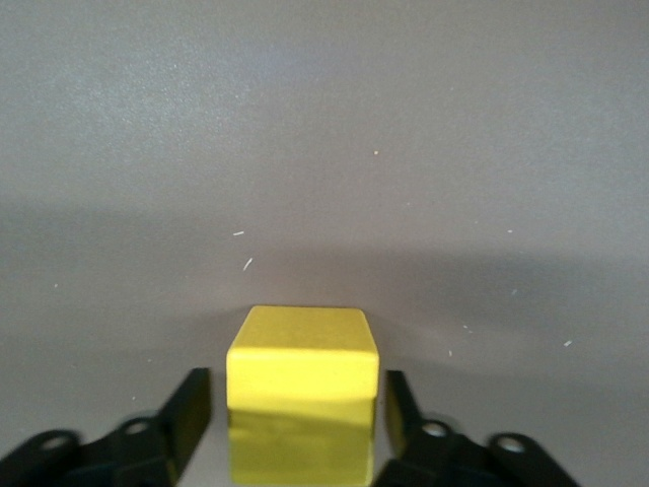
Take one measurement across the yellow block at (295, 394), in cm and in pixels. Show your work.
Real size ≈ 4.4 cm
Edges: (228, 394), (376, 396)
Apparent size = √((376 − 228)² + (396 − 394)²) = 148 px
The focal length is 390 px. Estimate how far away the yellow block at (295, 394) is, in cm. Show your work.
Depth = focal length × real size ÷ apparent size = 390 × 4.4 ÷ 148 = 11.6 cm
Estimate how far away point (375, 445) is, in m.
0.177
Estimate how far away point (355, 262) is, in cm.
16.6
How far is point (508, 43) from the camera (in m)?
0.154
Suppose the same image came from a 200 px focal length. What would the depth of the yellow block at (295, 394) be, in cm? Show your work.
Depth = focal length × real size ÷ apparent size = 200 × 4.4 ÷ 148 = 5.9 cm
